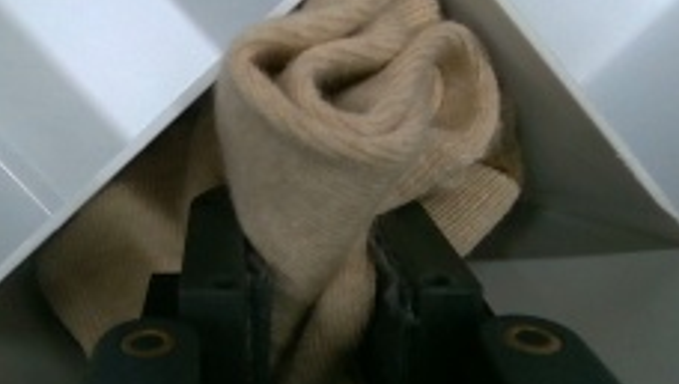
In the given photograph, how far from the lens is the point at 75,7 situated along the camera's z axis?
11.9cm

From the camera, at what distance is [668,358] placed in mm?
82

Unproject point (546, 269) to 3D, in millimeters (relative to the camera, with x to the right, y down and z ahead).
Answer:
(28, 11, 94)

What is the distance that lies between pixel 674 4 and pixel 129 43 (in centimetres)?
11.4

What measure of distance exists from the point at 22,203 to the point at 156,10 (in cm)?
4.6

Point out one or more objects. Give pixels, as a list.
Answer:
- rolled beige sock [340,132]

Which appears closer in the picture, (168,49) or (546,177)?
(546,177)

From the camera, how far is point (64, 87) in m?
0.12

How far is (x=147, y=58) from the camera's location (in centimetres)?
12.3

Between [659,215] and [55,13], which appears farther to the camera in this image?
[55,13]

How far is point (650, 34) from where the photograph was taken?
14.7 cm

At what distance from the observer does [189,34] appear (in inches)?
4.91

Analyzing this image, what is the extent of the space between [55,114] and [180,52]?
1.08 inches

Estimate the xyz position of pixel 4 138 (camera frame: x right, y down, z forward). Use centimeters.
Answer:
(-6.5, -1.1, 11.8)

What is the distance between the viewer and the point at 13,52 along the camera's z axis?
11.7cm

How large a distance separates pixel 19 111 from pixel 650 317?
11.0 centimetres

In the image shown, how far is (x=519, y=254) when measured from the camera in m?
0.10
